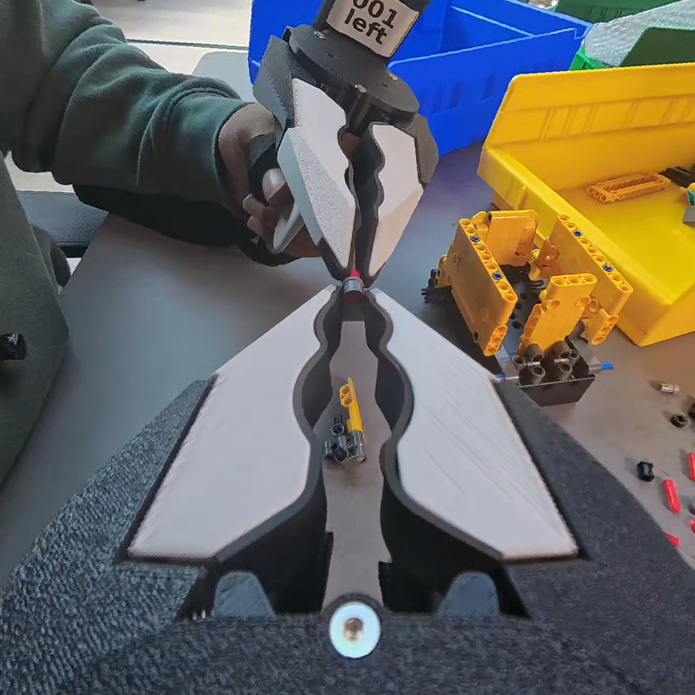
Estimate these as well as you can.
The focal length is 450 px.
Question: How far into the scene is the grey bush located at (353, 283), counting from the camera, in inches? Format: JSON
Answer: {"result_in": 6}

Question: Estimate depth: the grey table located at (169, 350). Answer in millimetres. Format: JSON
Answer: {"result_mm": 279}

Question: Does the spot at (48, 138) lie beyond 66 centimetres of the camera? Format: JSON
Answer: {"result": false}

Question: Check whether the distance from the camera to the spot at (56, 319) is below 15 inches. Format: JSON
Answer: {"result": true}

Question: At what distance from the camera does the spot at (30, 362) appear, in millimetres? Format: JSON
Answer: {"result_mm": 236}

